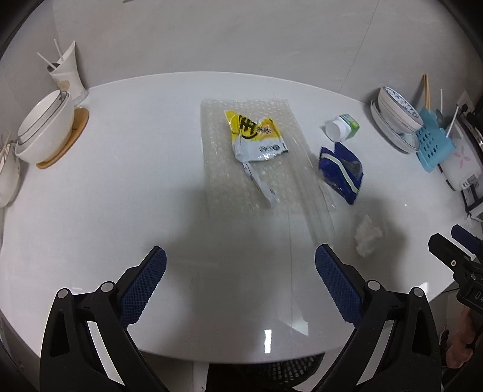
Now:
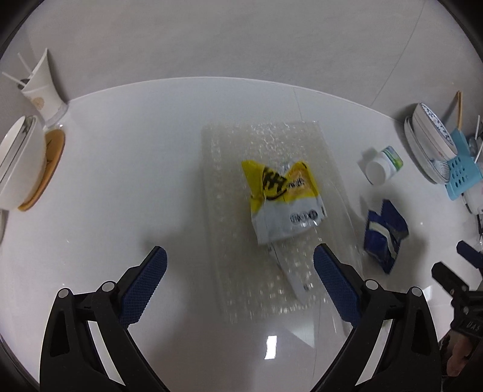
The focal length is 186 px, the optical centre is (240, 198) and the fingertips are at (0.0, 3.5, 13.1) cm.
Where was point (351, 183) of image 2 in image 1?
[312, 138]
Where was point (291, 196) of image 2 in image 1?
[260, 137]
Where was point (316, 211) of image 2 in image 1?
[278, 145]
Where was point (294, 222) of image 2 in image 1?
[262, 151]
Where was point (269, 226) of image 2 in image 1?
[244, 152]
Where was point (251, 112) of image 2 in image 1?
[236, 92]
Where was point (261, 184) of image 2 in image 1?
[238, 124]
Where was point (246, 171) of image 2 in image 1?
[229, 117]
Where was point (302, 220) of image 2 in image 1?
[268, 150]
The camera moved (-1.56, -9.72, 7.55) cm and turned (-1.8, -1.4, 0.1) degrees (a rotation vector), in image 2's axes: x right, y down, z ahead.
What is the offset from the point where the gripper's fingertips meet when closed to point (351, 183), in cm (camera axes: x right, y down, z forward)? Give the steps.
Match in image 1: (312, 138)
Lens distortion: too large to triangulate
Depth by eye ~ 22.2 cm
Right of the camera ~ 15.2 cm
Down from the camera ~ -2.1 cm
From the fingertips = (right, down, depth) - fingertips = (15.2, -2.1, 22.2) - (0.0, 3.5, 13.1) = (15.2, -5.6, 9.1) cm
Between the fingers? no
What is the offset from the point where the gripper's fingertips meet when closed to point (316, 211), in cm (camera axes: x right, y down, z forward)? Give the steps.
Match in image 1: (278, 145)
Lens distortion: small
With the camera's turn undone = (278, 145) rotated by (1.8, 1.4, -0.1) degrees = (283, 138)
Shift in y = 138 - 211 = -73 px
Pixels from centre = 138 - 198 = -60 px
Depth = (focal length * move down - pixels from centre * move ahead) / shift = (186 * (-9.72) - (-60) * 7.55) / (-73) = (-1807.92 - (-453)) / (-73) = -1354.92 / (-73) = 18.6 cm
Right of the camera ~ 8.1 cm
Down from the camera ~ 1.4 cm
From the fingertips = (right, down, depth) - fingertips = (8.1, 1.4, 18.6) - (0.0, 3.5, 13.1) = (8.1, -2.1, 5.5) cm
Between the fingers? no
